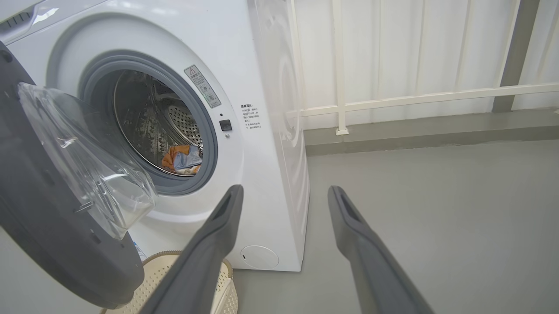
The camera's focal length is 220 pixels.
* **pixel column 309, row 93 z distance from camera:** 44.1 in
* **range to pixel column 510, row 141:** 35.7 in
* **depth at pixel column 428, row 20:** 35.2 in
* **distant one of pixel column 468, row 99, pixel column 508, row 175:** Pixel column 468, row 99
* **Euclidean distance pixel column 428, row 20 to pixel column 508, row 175:** 28.0 in
* **pixel column 501, row 22 depth from viewpoint:** 33.1 in
* **pixel column 393, row 233 z distance from camera:** 24.9 in
